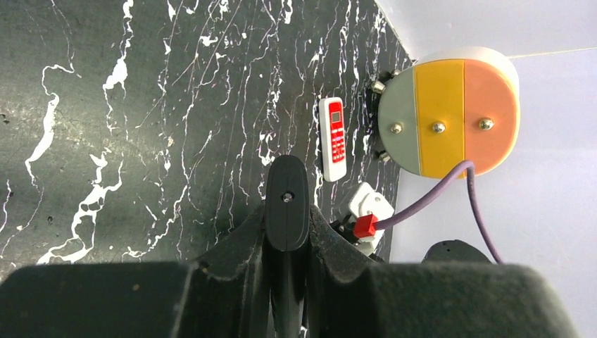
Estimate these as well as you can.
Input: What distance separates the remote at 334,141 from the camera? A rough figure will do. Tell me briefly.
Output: Looks like 49 cm.
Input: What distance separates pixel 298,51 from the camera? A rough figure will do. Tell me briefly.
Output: Looks like 43 cm.
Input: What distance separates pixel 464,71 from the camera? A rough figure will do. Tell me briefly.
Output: Looks like 50 cm.
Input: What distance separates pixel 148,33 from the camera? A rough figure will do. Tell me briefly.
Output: Looks like 26 cm.
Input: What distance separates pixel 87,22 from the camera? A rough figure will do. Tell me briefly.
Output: Looks like 22 cm.
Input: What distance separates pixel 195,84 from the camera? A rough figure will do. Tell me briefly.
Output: Looks like 30 cm.
